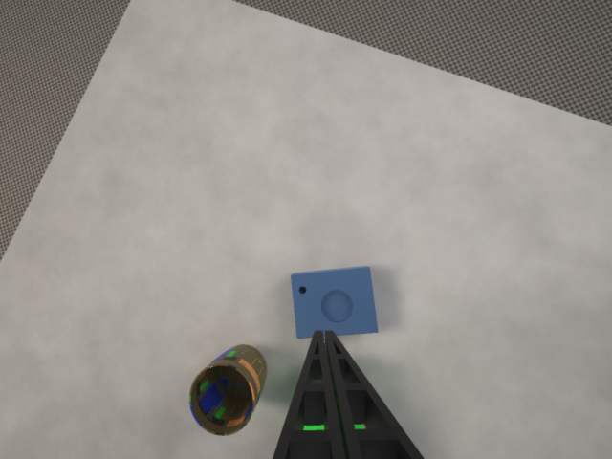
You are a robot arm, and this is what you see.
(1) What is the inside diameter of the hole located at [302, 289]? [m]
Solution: 0.006 m
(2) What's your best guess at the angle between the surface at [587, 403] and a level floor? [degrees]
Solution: 0°
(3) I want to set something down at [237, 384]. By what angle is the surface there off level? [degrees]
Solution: 0°
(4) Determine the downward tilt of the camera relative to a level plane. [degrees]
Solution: 82°
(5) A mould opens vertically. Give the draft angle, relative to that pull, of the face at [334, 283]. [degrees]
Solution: 90°
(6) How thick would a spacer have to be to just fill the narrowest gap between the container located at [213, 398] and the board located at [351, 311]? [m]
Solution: 0.037 m
